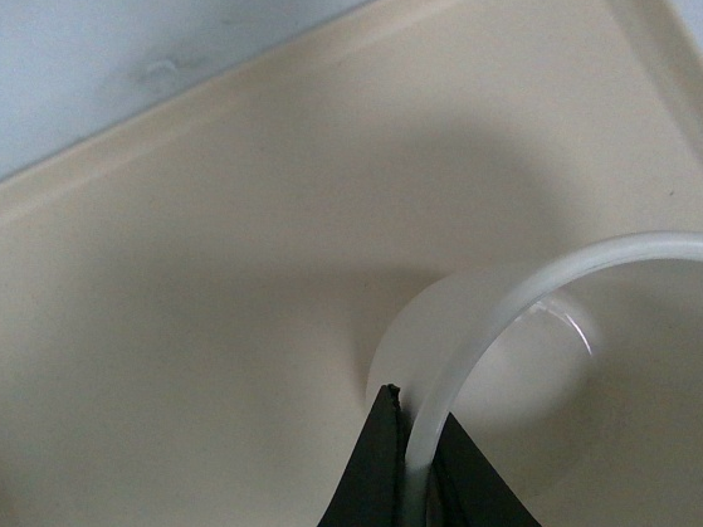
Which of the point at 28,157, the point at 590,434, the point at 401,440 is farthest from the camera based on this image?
the point at 28,157

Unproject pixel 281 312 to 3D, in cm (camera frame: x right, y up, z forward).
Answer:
(-2.6, -1.8, 18.5)

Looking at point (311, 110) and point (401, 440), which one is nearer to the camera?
point (401, 440)

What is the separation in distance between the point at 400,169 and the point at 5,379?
0.165 metres

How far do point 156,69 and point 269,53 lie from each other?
0.045 meters

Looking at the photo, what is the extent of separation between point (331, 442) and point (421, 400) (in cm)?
11.0

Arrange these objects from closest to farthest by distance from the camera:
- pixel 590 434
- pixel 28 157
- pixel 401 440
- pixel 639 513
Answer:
pixel 401 440
pixel 639 513
pixel 590 434
pixel 28 157

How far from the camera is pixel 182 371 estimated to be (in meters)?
0.181

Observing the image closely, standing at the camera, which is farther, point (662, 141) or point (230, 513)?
point (662, 141)

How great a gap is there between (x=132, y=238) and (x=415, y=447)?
0.149 m

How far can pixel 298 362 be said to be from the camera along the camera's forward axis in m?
0.182

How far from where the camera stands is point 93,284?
18.5cm

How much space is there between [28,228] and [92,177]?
30 millimetres

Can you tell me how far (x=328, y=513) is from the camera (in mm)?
65

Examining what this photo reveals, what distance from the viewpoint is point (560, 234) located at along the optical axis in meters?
0.190

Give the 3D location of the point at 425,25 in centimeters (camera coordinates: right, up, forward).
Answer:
(3.0, 9.5, 20.3)

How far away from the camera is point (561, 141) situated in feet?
0.641

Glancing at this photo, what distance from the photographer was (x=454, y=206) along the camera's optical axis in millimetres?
192

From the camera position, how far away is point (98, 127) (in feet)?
0.632

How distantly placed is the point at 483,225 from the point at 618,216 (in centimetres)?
5.2

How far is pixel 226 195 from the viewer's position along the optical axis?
19.1cm

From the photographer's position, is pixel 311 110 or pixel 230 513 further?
pixel 311 110

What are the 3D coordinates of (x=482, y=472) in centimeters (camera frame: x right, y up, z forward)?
(1.9, -3.1, 7.3)
